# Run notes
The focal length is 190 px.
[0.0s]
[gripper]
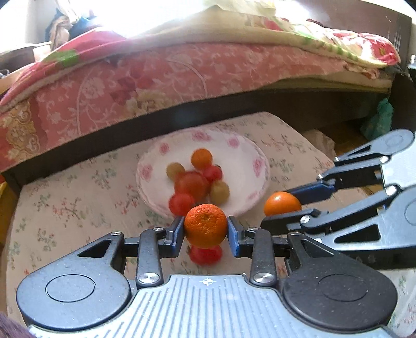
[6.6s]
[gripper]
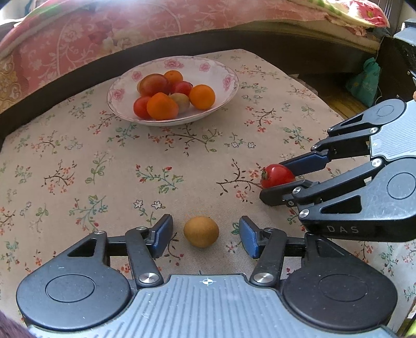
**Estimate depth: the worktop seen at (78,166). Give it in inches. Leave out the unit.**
7.8

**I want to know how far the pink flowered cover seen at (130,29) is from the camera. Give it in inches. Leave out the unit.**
10.4

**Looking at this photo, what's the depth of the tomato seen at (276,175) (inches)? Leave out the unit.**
6.6

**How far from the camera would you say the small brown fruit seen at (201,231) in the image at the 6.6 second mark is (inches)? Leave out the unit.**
5.6

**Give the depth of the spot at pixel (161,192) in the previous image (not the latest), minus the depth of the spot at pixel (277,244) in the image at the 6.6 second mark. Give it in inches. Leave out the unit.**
6.6

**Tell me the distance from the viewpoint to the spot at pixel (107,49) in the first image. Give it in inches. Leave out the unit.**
9.4

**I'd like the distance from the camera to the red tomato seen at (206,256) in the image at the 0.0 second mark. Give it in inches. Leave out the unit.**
7.3

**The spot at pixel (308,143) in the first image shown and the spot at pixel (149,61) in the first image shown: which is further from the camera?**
spot at pixel (308,143) in the first image shown

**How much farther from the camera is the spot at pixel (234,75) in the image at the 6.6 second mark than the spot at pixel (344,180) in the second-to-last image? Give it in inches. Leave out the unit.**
4.5

